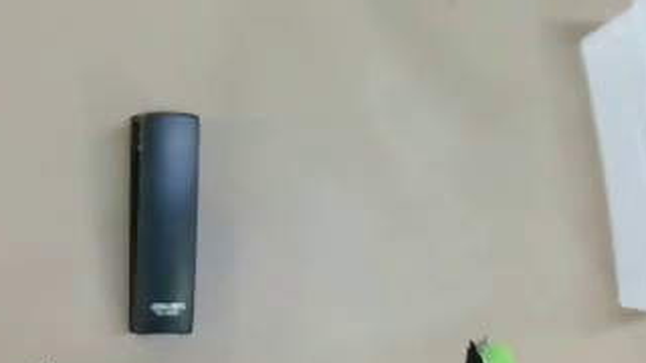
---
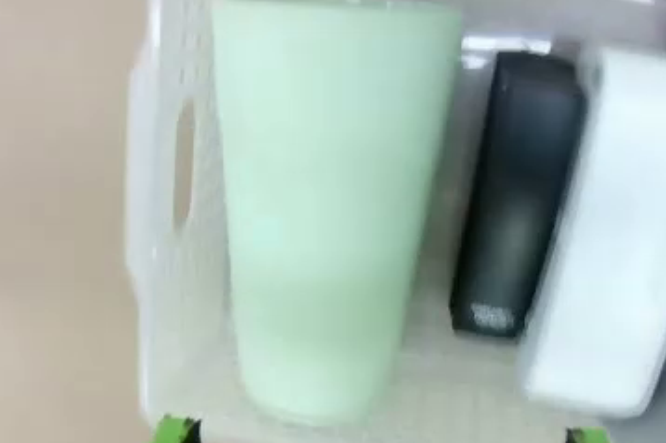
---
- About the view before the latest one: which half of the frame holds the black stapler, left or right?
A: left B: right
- A
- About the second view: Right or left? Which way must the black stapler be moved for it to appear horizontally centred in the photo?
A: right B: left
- B
